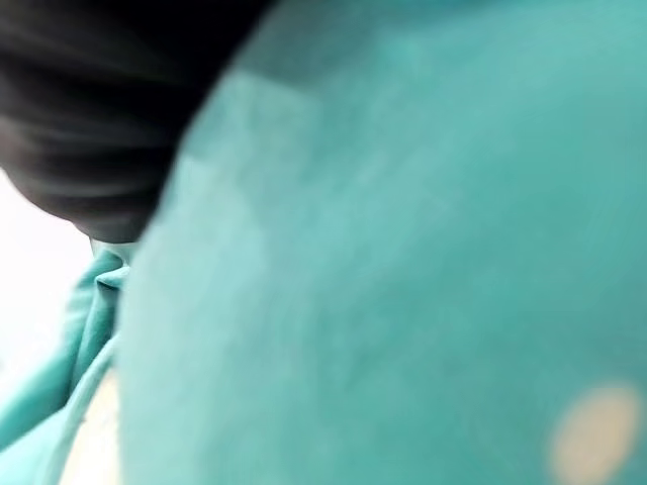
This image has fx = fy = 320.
(1) How far away does the point at <325, 468> sit from the point where this was shot? I need it in inches.
Solution: Approximately 1.7 inches.
(2) How far back from the lens is the point at <398, 285>? I need it in inches.
Solution: Approximately 1.7 inches.
(3) Along the viewing direction, how far away is the point at <319, 415>? I need it in inches.
Solution: Approximately 1.8 inches.
(4) which is nearer, the point at <232, 203> or the point at <229, 338>
Solution: The point at <229, 338>.
(5) Depth reading at the point at <256, 324>? I need it in inches.
Solution: Approximately 2.8 inches.
